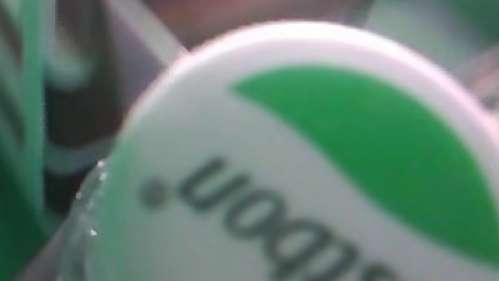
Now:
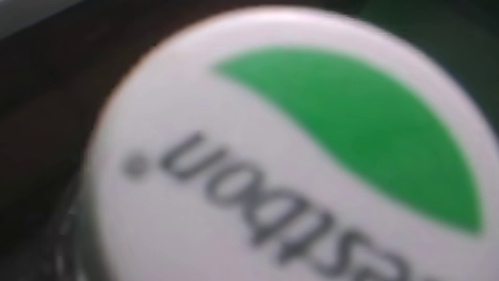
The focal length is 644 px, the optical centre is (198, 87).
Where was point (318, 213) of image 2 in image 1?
moved
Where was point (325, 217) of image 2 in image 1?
moved
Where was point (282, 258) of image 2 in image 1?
moved
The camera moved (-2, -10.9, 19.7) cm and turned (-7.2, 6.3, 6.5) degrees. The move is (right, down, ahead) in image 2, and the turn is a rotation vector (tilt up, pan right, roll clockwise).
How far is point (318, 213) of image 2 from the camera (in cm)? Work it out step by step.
In image 1: it moved, so can't triangulate
Depth ≈ 6.1 cm
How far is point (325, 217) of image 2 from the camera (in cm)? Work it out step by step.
In image 1: it moved, so can't triangulate
Depth ≈ 6.1 cm
